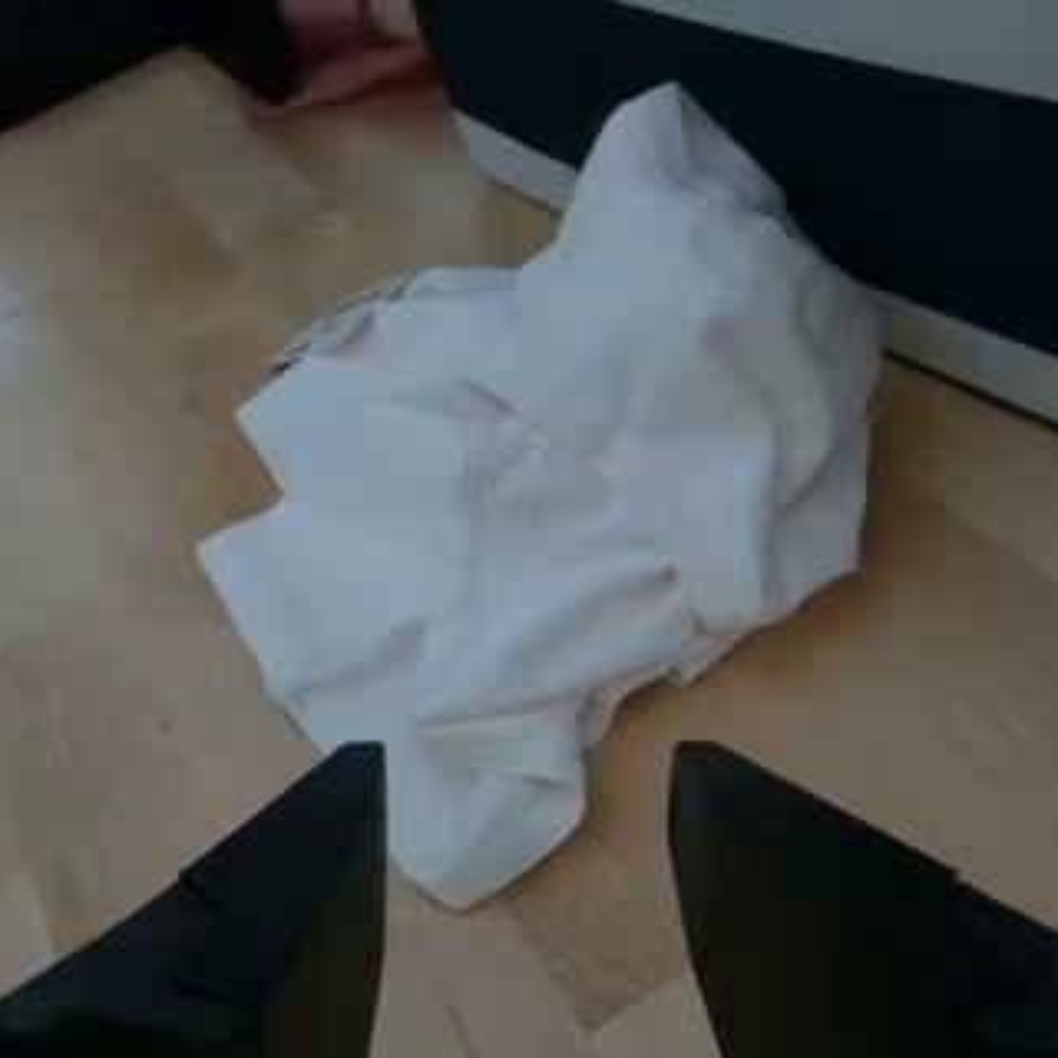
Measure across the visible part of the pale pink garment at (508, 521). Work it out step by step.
Actual span ≈ 14.6 cm
Edges: (286, 713), (820, 255)
Apparent span = √((820 − 286)² + (713 − 255)²) = 704 px
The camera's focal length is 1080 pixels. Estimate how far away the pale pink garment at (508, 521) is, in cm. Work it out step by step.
Distance from the camera = focal length × actual span / apparent span = 1080 × 14.6 / 704 = 22.4 cm
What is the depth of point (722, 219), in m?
0.21
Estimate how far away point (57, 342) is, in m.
0.40
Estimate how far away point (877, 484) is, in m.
0.25
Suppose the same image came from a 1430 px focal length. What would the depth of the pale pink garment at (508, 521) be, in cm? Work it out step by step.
Distance from the camera = focal length × actual span / apparent span = 1430 × 14.6 / 704 = 29.7 cm
